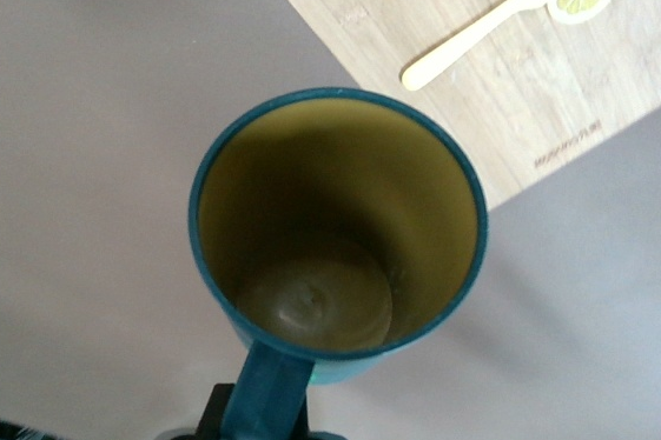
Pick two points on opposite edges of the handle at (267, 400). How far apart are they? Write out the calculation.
Real span ≈ 1.7 cm
Edges: (235, 388), (298, 413)
Apparent span = √((298 - 235)² + (413 - 388)²) = 68 px
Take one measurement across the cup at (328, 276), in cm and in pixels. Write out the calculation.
Real span ≈ 6.7 cm
Edges: (216, 141), (391, 352)
Apparent span = √((391 - 216)² + (352 - 141)²) = 274 px
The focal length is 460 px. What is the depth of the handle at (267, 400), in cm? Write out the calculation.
Depth = focal length × real span / apparent span = 460 × 1.7 / 68 = 11.5 cm
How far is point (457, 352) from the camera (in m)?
0.74
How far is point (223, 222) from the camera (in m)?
0.14
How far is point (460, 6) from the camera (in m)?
0.37
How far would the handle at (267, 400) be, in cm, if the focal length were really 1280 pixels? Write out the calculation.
Depth = focal length × real span / apparent span = 1280 × 1.7 / 68 = 32.0 cm
